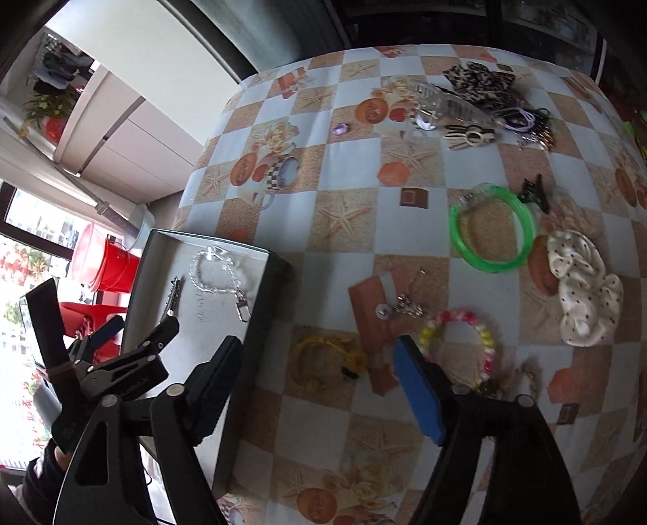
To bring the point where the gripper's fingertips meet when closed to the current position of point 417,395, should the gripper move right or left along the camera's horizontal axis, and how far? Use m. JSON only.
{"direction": "right", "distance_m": 0.038}

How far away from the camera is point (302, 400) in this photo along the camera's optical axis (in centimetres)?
19.7

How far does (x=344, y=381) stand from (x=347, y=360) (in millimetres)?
22

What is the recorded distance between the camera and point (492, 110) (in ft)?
0.575

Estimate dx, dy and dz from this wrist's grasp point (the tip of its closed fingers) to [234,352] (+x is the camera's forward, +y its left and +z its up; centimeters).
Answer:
(-2.8, 3.7, 0.3)

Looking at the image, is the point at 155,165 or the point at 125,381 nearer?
the point at 125,381

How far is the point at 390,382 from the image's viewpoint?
0.175m

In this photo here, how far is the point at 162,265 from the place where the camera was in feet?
1.003

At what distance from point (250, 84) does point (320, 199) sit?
351 mm

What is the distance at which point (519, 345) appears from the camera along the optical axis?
14.0 centimetres

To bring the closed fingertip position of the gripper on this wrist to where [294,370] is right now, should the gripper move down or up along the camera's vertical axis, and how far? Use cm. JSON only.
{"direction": "down", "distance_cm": 4.6}

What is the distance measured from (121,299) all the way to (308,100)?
1790 mm

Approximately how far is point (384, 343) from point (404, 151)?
7.21 inches

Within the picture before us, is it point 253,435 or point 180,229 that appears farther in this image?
point 180,229

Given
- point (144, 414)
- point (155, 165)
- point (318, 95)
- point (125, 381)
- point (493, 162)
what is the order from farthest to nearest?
1. point (155, 165)
2. point (318, 95)
3. point (493, 162)
4. point (125, 381)
5. point (144, 414)

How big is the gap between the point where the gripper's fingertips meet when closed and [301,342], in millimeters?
77

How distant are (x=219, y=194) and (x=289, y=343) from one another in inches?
8.41

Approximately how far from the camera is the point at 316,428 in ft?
0.610

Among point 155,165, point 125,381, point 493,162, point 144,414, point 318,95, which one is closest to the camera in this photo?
point 144,414

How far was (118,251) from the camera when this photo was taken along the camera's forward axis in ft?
3.721

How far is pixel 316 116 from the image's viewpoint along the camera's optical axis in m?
0.275

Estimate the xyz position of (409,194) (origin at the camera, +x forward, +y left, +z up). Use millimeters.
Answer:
(205, -83, 73)

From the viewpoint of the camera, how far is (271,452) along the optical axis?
19.3 centimetres

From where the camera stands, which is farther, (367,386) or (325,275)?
(325,275)

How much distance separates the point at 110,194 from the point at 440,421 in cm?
185.3

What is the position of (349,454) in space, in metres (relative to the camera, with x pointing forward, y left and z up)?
(0.169, -0.027, -0.151)

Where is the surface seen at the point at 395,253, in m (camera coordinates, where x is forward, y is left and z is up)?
(0.198, -0.065, 0.018)
